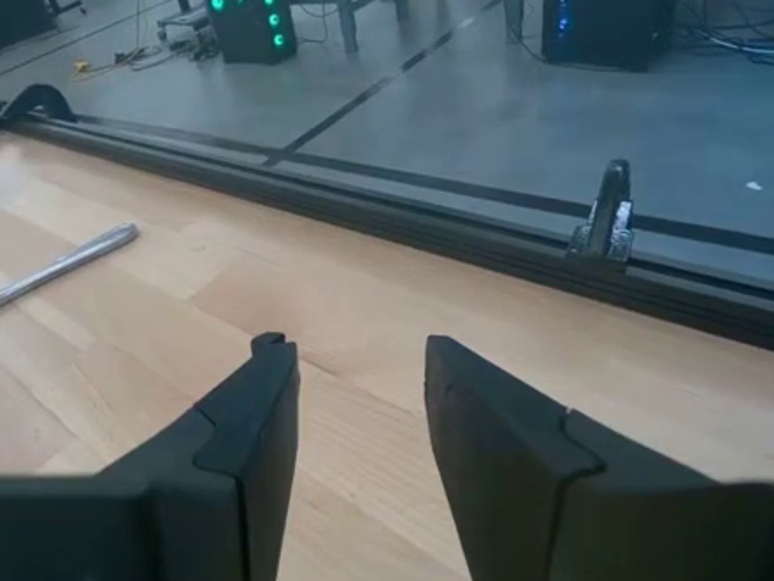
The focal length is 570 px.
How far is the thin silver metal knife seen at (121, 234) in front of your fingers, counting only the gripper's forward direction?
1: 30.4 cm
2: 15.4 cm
1

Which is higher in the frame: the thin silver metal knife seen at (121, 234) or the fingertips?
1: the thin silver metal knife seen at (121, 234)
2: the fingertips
1

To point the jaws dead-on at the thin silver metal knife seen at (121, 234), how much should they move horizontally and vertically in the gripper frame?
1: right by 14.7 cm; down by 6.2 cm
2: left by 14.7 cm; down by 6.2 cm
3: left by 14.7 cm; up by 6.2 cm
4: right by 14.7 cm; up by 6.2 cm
2

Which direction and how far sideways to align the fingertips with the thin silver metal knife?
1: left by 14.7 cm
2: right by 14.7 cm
1

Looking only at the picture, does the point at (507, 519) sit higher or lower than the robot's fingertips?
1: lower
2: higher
1

